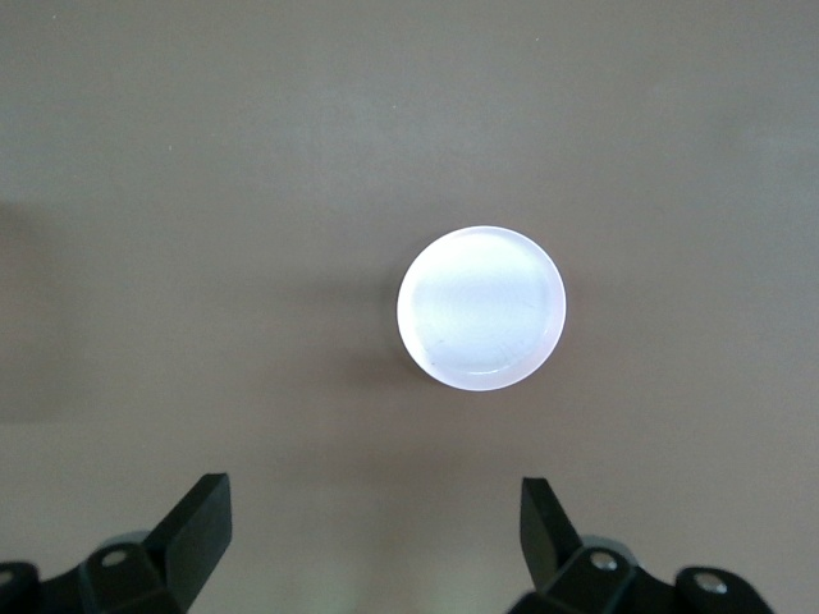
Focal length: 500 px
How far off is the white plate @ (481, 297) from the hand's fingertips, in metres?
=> Approximately 0.407 m.
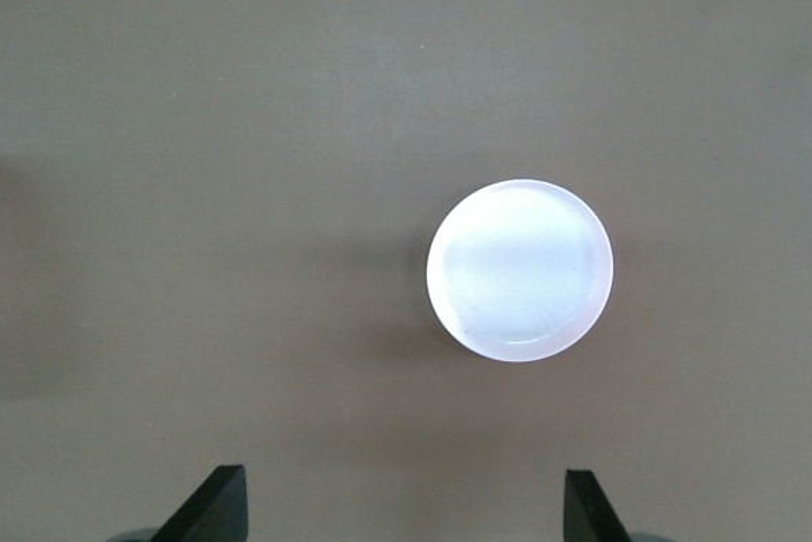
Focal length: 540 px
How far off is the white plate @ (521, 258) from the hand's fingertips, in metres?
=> Approximately 0.405 m.
